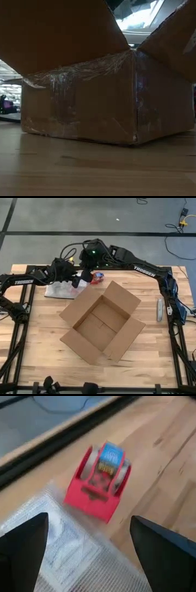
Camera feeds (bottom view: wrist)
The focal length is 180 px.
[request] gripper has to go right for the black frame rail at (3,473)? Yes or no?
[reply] no
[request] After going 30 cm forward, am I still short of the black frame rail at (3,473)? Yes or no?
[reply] no
